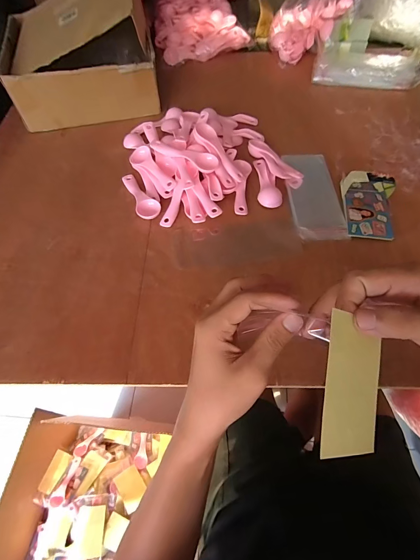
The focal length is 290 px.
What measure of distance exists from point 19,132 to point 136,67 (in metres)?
0.267

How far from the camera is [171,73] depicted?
2.320 feet

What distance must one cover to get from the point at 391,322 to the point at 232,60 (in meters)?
0.779

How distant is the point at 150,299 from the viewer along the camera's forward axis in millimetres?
374

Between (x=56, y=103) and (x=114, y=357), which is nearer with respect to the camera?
(x=114, y=357)

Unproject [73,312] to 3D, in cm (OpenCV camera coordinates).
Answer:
(-16.6, 4.0, 36.0)

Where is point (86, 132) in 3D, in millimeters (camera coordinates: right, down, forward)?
(-243, -292, 581)

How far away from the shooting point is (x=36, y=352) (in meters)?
0.340

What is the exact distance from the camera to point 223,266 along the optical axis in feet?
1.291

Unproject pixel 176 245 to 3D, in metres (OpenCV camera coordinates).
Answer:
(-0.048, -0.050, 0.418)

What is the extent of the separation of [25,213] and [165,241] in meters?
0.243

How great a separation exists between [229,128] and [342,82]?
0.309 m

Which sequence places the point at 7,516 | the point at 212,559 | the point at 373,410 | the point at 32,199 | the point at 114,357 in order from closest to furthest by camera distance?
the point at 373,410
the point at 114,357
the point at 212,559
the point at 32,199
the point at 7,516

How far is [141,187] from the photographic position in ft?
1.572

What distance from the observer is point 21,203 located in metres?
0.487

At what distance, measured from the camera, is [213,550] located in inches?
16.23

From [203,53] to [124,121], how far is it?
11.87 inches

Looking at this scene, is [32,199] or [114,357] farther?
[32,199]

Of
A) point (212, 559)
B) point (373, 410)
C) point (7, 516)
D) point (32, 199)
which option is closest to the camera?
point (373, 410)

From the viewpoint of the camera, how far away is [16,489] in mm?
665

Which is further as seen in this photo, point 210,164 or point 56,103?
point 56,103

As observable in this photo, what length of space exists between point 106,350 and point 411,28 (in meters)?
0.965

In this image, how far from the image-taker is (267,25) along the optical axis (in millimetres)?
735
